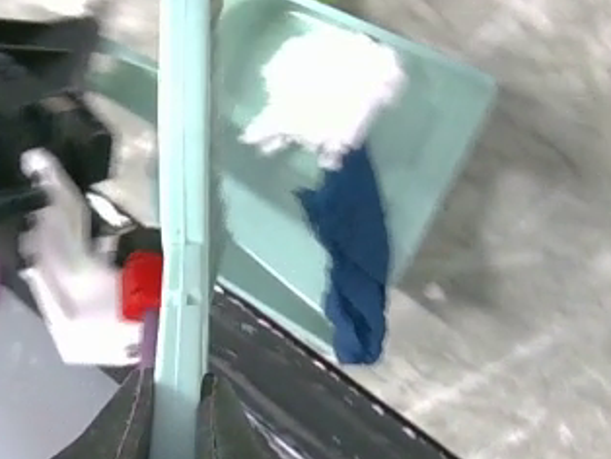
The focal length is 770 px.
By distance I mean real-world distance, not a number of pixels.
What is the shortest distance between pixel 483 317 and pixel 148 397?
0.952 ft

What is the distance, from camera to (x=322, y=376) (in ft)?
1.45

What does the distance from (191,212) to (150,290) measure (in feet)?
0.30

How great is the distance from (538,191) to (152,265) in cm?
19.4

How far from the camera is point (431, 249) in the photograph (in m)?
0.39

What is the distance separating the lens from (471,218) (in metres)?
0.38

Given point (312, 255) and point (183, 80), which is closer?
point (183, 80)

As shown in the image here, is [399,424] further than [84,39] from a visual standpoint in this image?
Yes

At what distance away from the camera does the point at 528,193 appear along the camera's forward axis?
1.196ft

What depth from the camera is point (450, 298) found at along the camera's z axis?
39.4cm

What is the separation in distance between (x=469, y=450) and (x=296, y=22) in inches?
9.18

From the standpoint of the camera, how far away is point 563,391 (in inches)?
14.81

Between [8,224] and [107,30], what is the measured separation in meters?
0.22

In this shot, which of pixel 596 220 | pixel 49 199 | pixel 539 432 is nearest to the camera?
pixel 49 199

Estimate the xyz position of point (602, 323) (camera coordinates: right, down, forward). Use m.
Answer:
(0.132, 0.043, 0.361)

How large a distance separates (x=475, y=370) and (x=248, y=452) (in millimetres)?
315

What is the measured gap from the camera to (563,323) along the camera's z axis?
0.37 m

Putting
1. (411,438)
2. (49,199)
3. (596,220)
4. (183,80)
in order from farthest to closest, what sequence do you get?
1. (411,438)
2. (596,220)
3. (49,199)
4. (183,80)

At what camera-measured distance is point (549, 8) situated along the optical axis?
344 mm

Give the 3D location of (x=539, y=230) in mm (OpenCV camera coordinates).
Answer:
(105, 1, 366)

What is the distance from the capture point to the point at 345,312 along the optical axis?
34.2 centimetres

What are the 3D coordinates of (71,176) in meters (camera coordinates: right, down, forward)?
(-0.086, -0.020, 0.276)

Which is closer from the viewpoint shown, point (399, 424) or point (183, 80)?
point (183, 80)
